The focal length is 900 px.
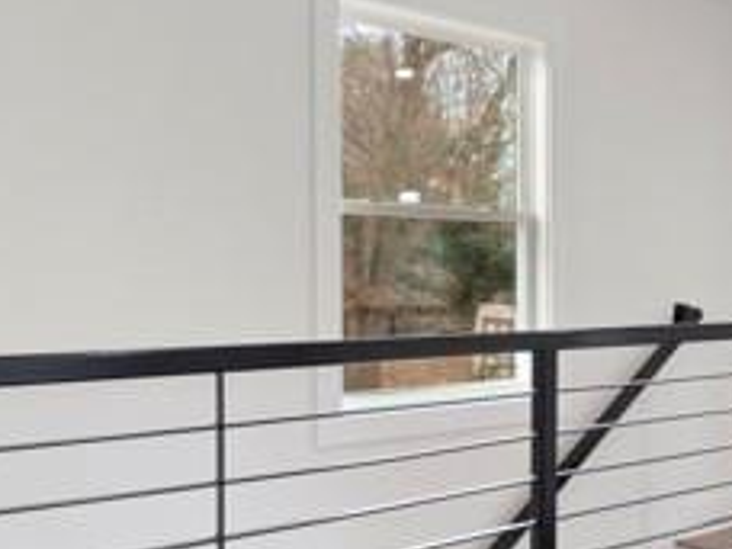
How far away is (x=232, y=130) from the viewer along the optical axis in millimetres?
2854

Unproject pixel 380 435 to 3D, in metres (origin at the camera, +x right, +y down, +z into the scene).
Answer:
(0.07, 0.54, 3.01)

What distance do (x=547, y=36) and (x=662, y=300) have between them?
121 centimetres

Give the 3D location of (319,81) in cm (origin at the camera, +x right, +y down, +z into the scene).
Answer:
(-13, -62, 298)

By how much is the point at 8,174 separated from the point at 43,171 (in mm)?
83

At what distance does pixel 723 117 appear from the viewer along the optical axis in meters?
3.88

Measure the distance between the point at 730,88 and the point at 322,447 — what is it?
98.1 inches

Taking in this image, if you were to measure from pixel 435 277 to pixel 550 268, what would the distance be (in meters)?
0.47

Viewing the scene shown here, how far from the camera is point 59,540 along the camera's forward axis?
2587mm

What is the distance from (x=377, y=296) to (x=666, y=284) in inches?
53.2

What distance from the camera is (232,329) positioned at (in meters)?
2.85

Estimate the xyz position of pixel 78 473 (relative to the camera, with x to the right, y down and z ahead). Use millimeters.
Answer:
(-750, 543, 2611)

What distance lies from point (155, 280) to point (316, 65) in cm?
85

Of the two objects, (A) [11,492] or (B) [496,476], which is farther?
(B) [496,476]

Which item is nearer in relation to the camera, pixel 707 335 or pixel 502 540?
pixel 707 335

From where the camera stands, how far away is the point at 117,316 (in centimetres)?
269

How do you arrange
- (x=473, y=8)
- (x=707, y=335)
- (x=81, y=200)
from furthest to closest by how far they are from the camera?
(x=473, y=8) > (x=81, y=200) > (x=707, y=335)

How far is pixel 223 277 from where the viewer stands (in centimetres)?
283

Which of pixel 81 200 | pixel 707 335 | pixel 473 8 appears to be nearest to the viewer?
pixel 707 335

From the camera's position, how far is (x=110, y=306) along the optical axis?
2.68 m

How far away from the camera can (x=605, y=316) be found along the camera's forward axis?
3538 millimetres

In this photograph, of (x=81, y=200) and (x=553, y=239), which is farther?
(x=553, y=239)

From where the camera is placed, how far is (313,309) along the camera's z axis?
297 cm
